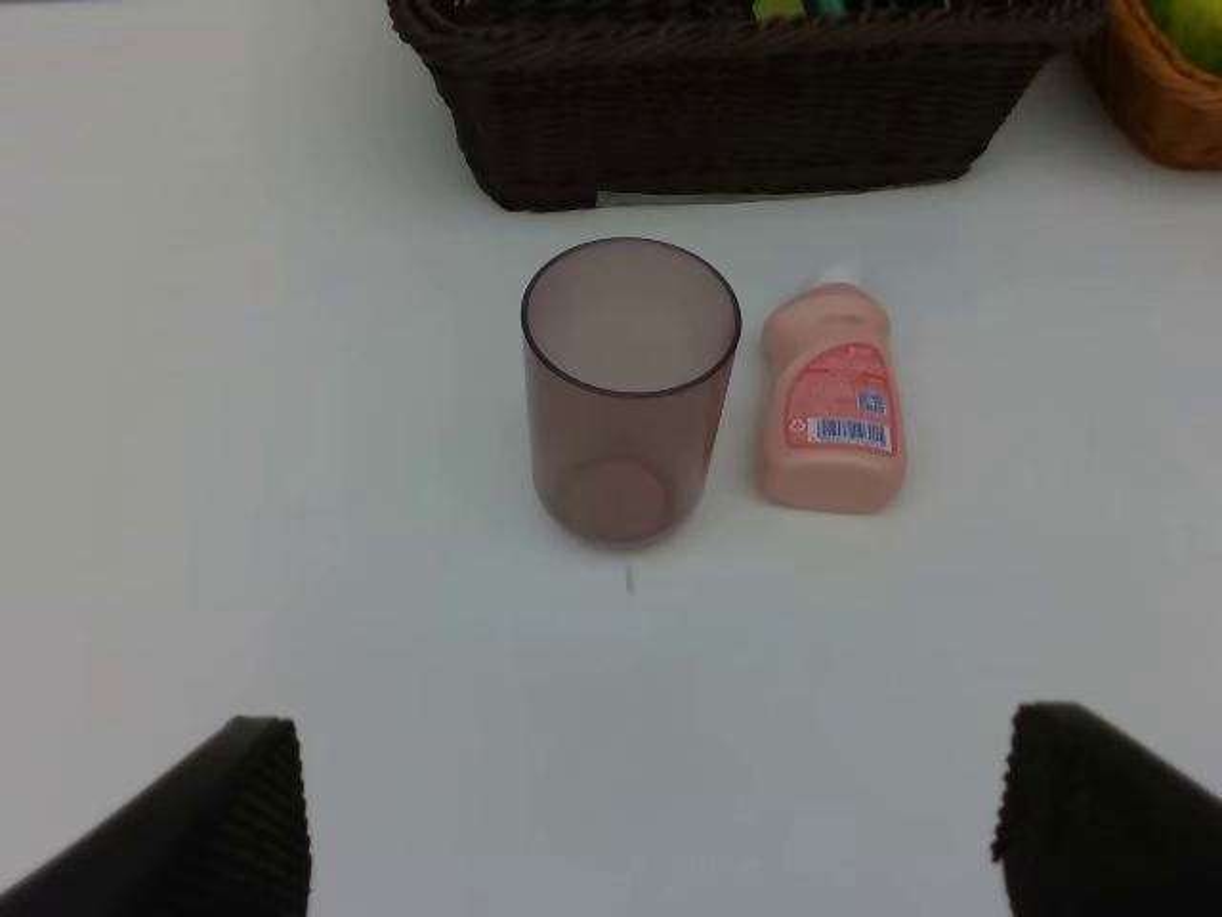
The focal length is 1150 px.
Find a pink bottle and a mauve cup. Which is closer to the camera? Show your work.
Pink bottle: pixel (833, 447), depth ≈ 41.6 cm
Mauve cup: pixel (631, 323), depth ≈ 37.6 cm
Comparison: 37.6 < 41.6
Answer: mauve cup
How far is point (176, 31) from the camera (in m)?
0.590
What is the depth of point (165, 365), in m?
0.462
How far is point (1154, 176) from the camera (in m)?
0.565
